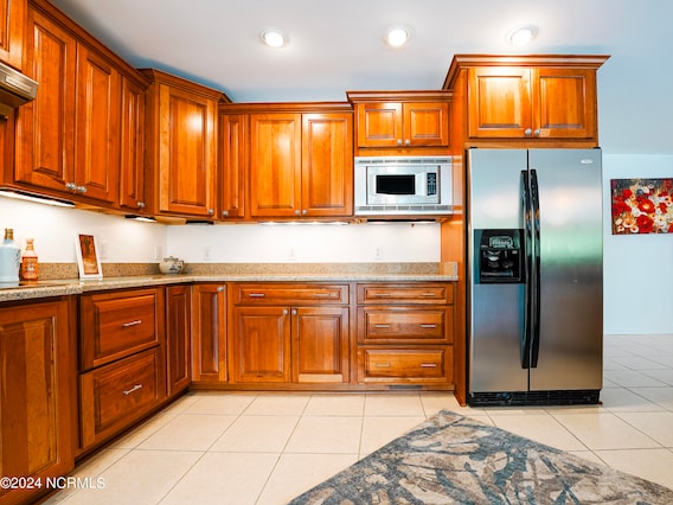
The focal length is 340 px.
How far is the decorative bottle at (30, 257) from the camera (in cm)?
190.9
